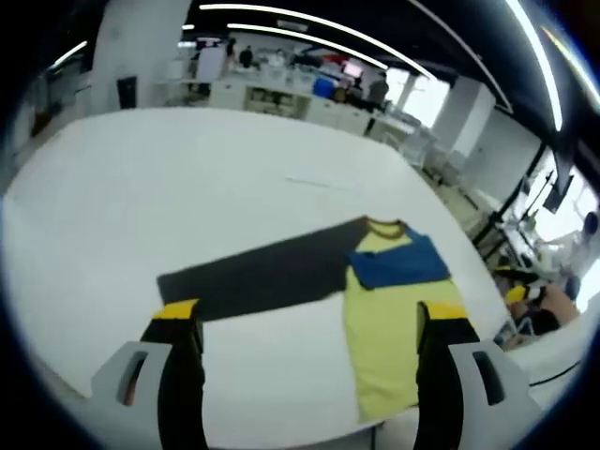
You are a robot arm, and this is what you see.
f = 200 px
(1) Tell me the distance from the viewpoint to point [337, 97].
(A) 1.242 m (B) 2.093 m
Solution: B
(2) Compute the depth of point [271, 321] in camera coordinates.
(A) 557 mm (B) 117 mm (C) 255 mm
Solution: C
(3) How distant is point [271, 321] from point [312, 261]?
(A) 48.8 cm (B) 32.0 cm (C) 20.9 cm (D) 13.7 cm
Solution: D
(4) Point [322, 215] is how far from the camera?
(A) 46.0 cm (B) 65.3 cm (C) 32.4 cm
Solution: A
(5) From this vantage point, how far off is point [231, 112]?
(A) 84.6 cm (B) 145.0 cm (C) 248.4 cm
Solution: A
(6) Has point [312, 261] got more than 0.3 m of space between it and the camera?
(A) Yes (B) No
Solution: A
